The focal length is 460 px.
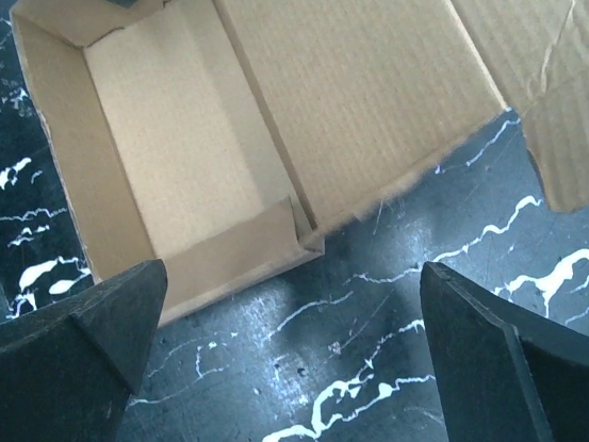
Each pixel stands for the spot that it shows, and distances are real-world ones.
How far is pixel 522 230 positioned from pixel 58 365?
0.702ft

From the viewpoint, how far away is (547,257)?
225mm

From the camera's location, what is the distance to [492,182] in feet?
0.769

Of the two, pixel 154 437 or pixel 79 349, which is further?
pixel 154 437

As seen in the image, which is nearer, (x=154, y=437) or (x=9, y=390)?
(x=9, y=390)

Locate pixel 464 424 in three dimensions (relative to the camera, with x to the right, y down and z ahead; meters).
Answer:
(0.040, 0.048, 0.106)

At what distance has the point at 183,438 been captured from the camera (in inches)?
9.72

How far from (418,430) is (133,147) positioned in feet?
0.716

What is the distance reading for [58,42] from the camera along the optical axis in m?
0.266

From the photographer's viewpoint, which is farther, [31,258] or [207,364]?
[31,258]

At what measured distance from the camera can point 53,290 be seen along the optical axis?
271 mm

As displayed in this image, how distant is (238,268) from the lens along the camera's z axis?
212 millimetres

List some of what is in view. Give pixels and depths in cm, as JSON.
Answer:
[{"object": "box", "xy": [170, 137], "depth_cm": 26.9}, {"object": "table", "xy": [341, 308], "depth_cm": 24.0}]

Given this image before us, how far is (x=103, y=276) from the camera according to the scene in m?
0.221

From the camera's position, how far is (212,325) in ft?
0.825

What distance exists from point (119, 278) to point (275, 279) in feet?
0.429

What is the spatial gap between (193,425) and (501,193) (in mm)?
202

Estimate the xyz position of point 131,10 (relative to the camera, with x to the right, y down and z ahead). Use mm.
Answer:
(-96, -125, 274)
